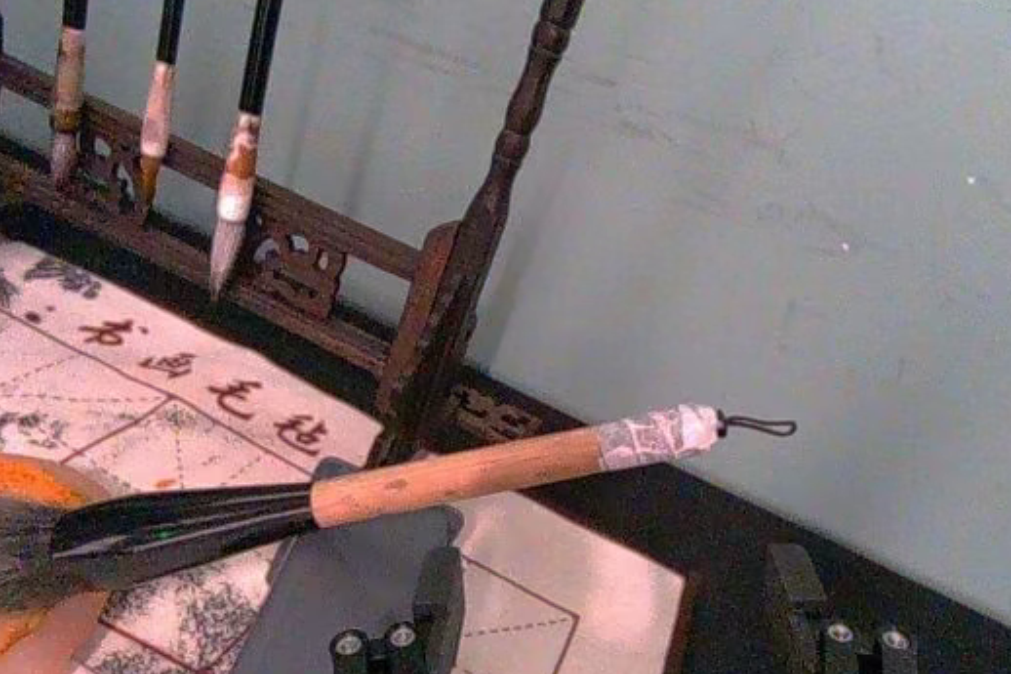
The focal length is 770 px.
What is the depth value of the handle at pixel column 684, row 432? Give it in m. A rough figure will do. 0.21 m
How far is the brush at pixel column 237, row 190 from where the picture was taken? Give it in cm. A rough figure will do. 30 cm
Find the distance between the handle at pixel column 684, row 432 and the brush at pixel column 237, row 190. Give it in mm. 208 mm
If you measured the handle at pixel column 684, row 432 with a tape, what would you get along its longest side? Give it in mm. 114 mm
